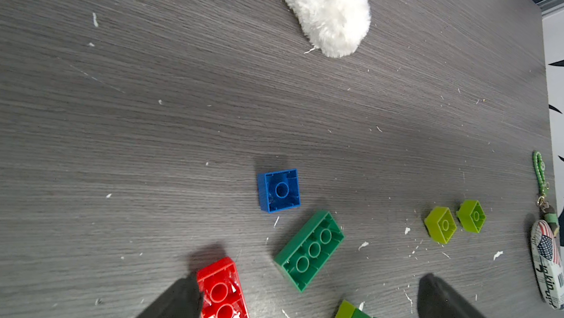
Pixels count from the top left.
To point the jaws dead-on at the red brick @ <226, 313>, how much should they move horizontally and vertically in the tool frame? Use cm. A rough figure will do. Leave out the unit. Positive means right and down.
(-6, 10)
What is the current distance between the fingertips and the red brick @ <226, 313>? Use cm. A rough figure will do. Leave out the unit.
13
